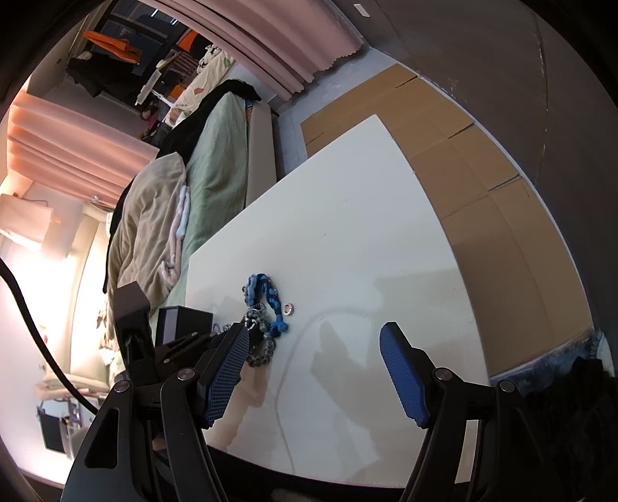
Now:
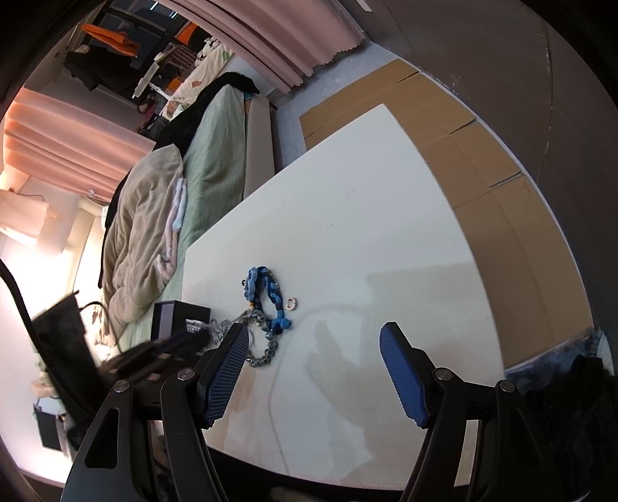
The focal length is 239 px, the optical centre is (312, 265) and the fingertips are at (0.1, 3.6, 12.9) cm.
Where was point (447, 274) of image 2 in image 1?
[438, 279]
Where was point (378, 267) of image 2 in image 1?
[371, 273]
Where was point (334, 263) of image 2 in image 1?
[329, 269]
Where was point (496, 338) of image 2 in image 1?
[479, 342]
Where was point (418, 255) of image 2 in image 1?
[407, 262]
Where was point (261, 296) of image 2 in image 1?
[260, 302]
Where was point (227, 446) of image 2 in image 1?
[230, 446]
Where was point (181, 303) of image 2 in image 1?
[184, 308]
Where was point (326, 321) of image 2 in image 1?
[332, 322]
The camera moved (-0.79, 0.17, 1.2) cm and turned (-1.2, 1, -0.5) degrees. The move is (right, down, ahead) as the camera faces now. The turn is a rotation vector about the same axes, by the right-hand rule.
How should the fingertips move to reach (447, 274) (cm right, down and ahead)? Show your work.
Same point in image 1: (438, 279)
Lens distortion: too large to triangulate
Estimated depth ≈ 14.3 cm
Right of the camera ≈ 9.2 cm
Down from the camera ≈ 0.6 cm
Offset = (right, down, depth) - fingertips = (9.2, 0.6, 14.3) - (0.1, 3.6, 12.9) = (9.1, -3.0, 1.4) cm
If I closed now, would that point be between the fingertips? no
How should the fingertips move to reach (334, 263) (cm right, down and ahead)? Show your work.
Same point in image 1: (329, 269)
Lens distortion: small
With the camera's turn undone = (329, 269) rotated by (1.2, -1, 0.5) degrees = (325, 264)
Shift in x = 325 - 334 = -9 px, too small to triangulate
Estimated depth ≈ 21.1 cm
Right of the camera = (x - centre x) × depth / focal length = (334 - 312) × 21.1 / 239 = 1.9 cm
Down from the camera = (y - centre y) × depth / focal length = (263 - 265) × 21.1 / 239 = -0.2 cm
Offset = (right, down, depth) - fingertips = (1.9, -0.2, 21.1) - (0.1, 3.6, 12.9) = (1.8, -3.8, 8.2) cm
If I closed now, would that point be between the fingertips? no
